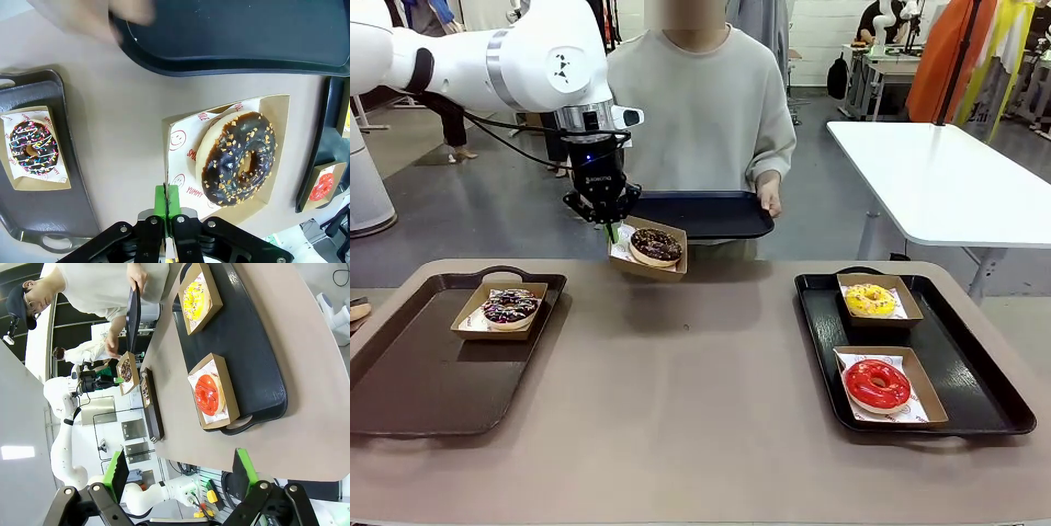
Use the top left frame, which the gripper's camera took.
1. From the camera, how far is the box liner at x=185, y=181? Answer in centimeters. Number only.
16.9
2. Estimate how far from the lens point x=237, y=179 is. Answer in centimeters. Number only.
16.0
3. Answer this for the image: point x=231, y=136 closer to the camera than point x=115, y=119?
Yes.
4. Camera distance of point x=325, y=232? Answer in centimeters. Number only.
151.4
5. So how far is the box liner at x=185, y=181 from point x=325, y=232? Answer in centimeters. Number only.
236.8
6. Give me the range from the camera to point x=112, y=222. Answer in centimeters. Number only.
38.1
7. What depth does the camera see point x=58, y=241 at? Answer in centimeters. Number only.
37.9
